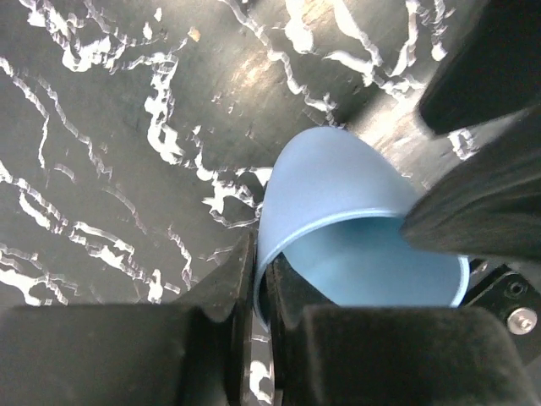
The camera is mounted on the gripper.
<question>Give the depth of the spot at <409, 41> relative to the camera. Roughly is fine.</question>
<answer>198mm</answer>
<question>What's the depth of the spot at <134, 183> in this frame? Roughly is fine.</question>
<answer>221mm</answer>
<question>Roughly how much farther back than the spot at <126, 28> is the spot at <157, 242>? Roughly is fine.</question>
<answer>30mm</answer>
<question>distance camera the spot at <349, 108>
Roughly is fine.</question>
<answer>208mm</answer>
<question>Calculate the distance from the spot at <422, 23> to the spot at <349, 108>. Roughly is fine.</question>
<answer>64mm</answer>
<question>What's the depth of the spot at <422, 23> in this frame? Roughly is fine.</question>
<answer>196mm</answer>
